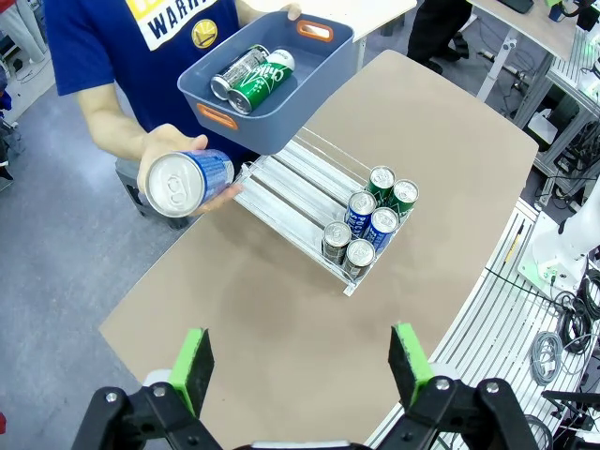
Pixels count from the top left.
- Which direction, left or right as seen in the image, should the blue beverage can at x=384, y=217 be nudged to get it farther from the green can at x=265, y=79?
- Right
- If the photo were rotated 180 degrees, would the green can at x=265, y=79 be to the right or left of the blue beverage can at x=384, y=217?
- Right
